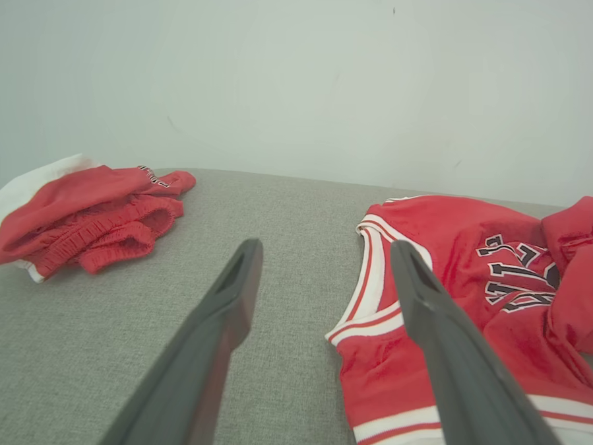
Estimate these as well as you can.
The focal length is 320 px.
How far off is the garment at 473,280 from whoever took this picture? 250 millimetres
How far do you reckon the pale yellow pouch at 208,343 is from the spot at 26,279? no pale yellow pouch in this image
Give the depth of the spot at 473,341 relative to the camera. 65 millimetres
